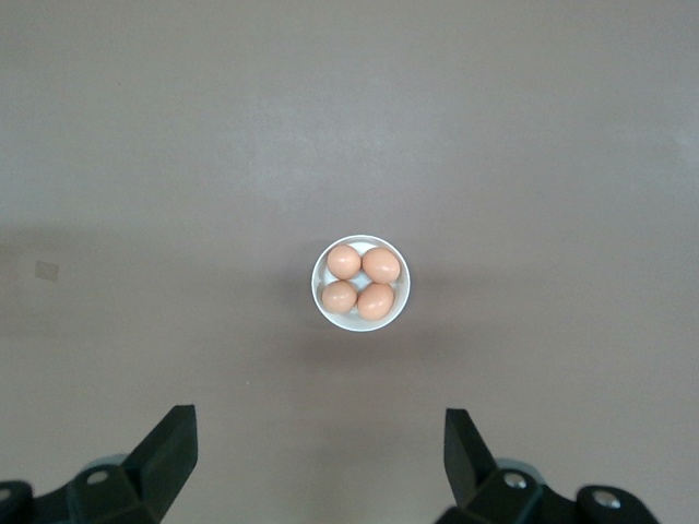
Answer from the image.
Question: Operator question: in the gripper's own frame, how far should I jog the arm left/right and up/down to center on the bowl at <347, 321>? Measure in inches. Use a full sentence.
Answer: In the gripper frame, pointing the fingers straight at the bowl at <347, 321> calls for a shift of 0.3 inches right and 2.1 inches down.

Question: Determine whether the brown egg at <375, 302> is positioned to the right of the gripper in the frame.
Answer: yes

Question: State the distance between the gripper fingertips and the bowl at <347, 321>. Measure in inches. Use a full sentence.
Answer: The gap between the jaw tips and the bowl at <347, 321> is about 14.3 inches.

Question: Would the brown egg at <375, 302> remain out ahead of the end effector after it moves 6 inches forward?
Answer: yes

